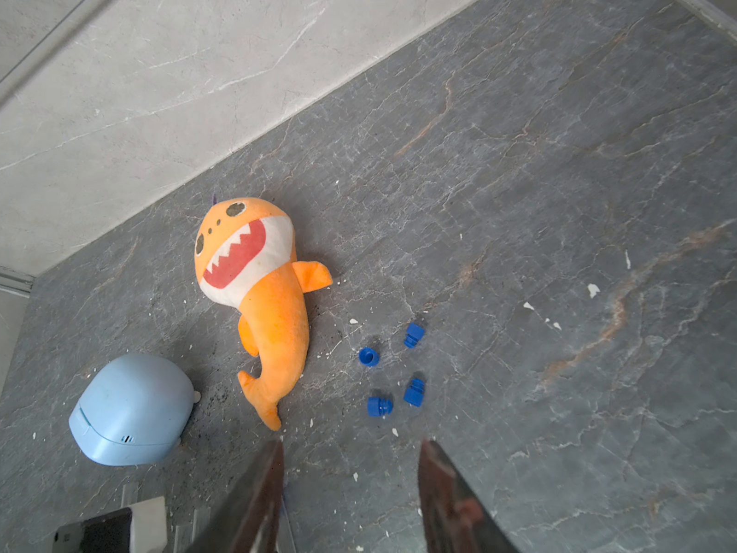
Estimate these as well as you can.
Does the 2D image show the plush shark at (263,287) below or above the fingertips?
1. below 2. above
2
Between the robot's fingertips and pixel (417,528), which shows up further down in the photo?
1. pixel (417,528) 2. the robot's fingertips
1
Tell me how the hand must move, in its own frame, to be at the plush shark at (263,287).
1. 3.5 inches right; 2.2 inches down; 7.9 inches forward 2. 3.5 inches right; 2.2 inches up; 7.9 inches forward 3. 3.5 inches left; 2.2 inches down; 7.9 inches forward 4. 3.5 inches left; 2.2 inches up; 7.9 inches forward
3
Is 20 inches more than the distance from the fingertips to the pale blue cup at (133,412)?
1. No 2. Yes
2
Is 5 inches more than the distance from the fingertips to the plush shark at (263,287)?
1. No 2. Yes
1
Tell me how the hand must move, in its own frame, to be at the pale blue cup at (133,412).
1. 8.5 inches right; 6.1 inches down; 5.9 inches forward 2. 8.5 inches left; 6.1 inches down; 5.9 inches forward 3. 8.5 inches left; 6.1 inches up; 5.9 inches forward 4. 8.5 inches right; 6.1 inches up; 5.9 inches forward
2
